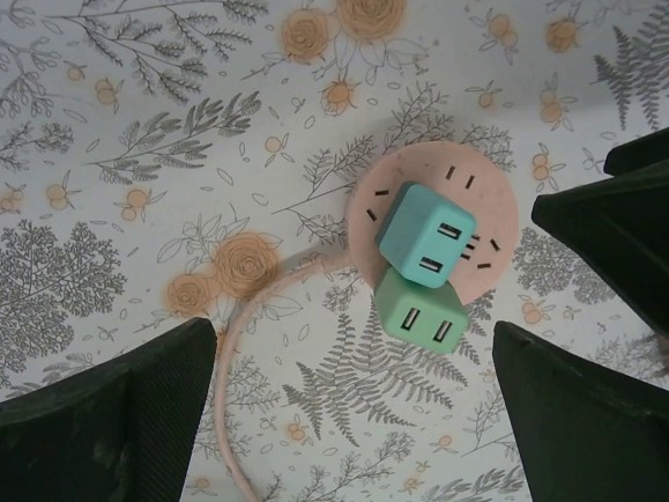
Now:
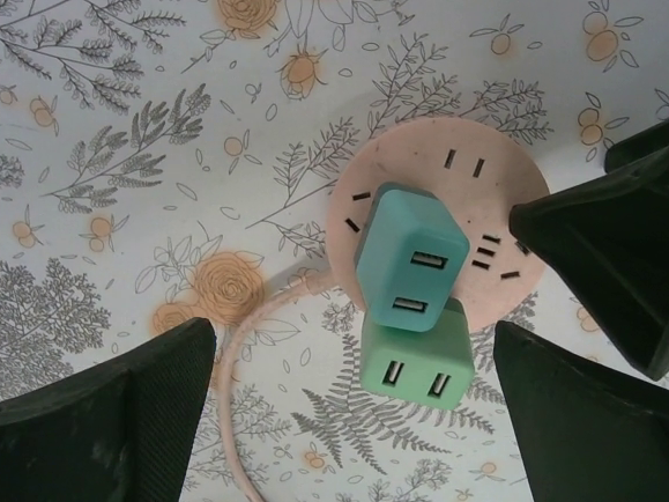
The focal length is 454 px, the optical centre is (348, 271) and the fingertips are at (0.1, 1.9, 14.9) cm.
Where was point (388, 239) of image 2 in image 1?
[417, 215]
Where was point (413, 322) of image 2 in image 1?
[430, 279]
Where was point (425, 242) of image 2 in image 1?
[449, 217]
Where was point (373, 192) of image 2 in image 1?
[395, 189]
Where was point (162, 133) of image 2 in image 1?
[213, 125]
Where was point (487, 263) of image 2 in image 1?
[468, 254]
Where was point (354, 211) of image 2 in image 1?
[374, 203]
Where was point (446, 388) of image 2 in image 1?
[447, 334]
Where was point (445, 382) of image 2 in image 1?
[447, 329]
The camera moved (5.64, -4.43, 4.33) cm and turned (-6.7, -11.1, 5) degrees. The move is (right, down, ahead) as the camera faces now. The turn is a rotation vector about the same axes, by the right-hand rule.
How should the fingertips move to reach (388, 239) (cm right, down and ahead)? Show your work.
In image 1: (417, 215)
Lens distortion: small
With the camera's turn undone = (417, 215) rotated by (6.7, 11.1, -5) degrees = (506, 145)
Parallax in x = 506 − 388 = 118 px
Pixels from centre = 506 − 348 = 158 px
Depth = (focal length × move right − pixels from centre × move ahead) / parallax = (454 × 5.64 − 158 × 4.33) / 118 = (2560.56 − 684.14) / 118 = 1876.42 / 118 = 15.9 cm
Right of the camera = (x − centre x) × depth / focal length = (388 − 348) × 15.9 / 454 = 1.4 cm
Down from the camera = (y − centre y) × depth / focal length = (239 − 271) × 15.9 / 454 = -1.1 cm
Offset = (right, down, depth) − fingertips = (1.4, -1.1, 15.9) − (0.1, 1.9, 14.9) = (1.3, -3.0, 1.0) cm
Between the fingers? no
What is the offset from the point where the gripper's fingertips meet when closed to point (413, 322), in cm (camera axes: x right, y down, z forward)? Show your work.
In image 1: (430, 279)
Lens distortion: small
With the camera's turn undone = (430, 279) rotated by (6.7, 11.1, -5) degrees = (524, 213)
Parallax in x = 524 − 413 = 111 px
Pixels from centre = 524 − 348 = 176 px
Depth = (focal length × move right − pixels from centre × move ahead) / parallax = (454 × 5.64 − 176 × 4.33) / 111 = (2560.56 − 762.08) / 111 = 1798.48 / 111 = 16.2 cm
Right of the camera = (x − centre x) × depth / focal length = (413 − 348) × 16.2 / 454 = 2.3 cm
Down from the camera = (y − centre y) × depth / focal length = (322 − 271) × 16.2 / 454 = 1.8 cm
Offset = (right, down, depth) − fingertips = (2.3, 1.8, 16.2) − (0.1, 1.9, 14.9) = (2.2, -0.1, 1.3) cm
Between the fingers? maybe
